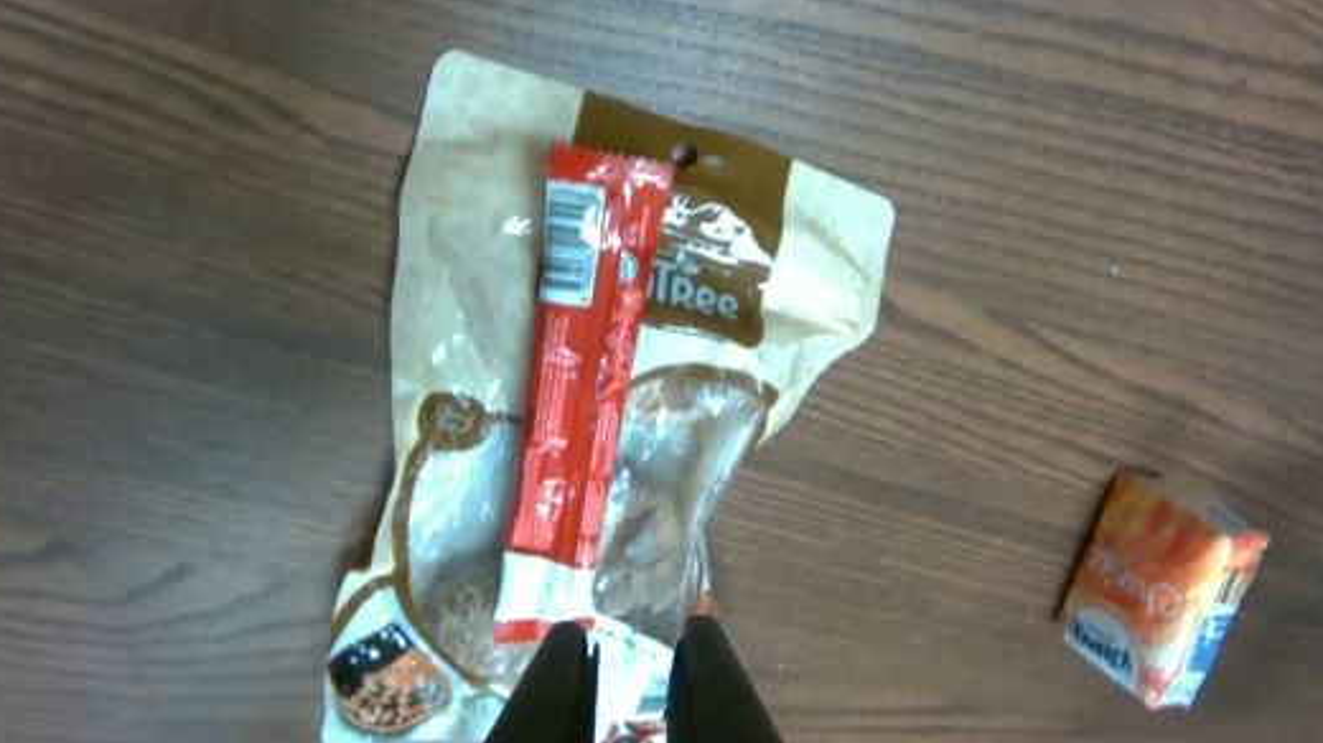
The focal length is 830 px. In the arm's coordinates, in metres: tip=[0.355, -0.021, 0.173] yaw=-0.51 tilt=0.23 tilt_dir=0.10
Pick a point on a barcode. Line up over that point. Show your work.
Barcode: pixel (571, 235)
Going straight down, the gripper lands at: (513, 314)
Error right in the picture: about 0.015 m
Error up in the picture: about 0.026 m
Picture right, in the arm's axes = (cos(yaw), sin(yaw)) = (cos(-0.51), sin(-0.51)) = (0.873, -0.488)
Picture up, in the arm's axes = (-sin(yaw), cos(yaw)) = (0.488, 0.873)
Move = error right * picture right + error up * picture up = 0.015 * (0.873, -0.488) + 0.026 * (0.488, 0.873) = (0.026, 0.015) m
Target = tip + move = (0.355, -0.021) + (0.026, 0.015) = (0.381, -0.006) m
Distance to move = sqrt(0.026^2 + 0.015^2) = 0.030 m
Lined up before moving (within 0.02 m)? 0.030 >= 0.02, so no
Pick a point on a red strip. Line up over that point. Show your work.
Red strip: pixel (578, 382)
Going straight down, the gripper lands at: (513, 314)
Error right in the picture: about 0.017 m
Error up in the picture: about -0.017 m
Picture right, in the arm's axes = (cos(yaw), sin(yaw)) = (cos(-0.51), sin(-0.51)) = (0.873, -0.488)
Picture up, in the arm's axes = (-sin(yaw), cos(yaw)) = (0.488, 0.873)
Move = error right * picture right + error up * picture up = 0.017 * (0.873, -0.488) + (-0.017) * (0.488, 0.873) = (0.007, -0.023) m
Target = tip + move = (0.355, -0.021) + (0.007, -0.023) = (0.362, -0.044) m
Distance to move = sqrt(0.007^2 + (-0.023)^2) = 0.024 m
Lined up before moving (within 0.02 m)? 0.024 >= 0.02, so no
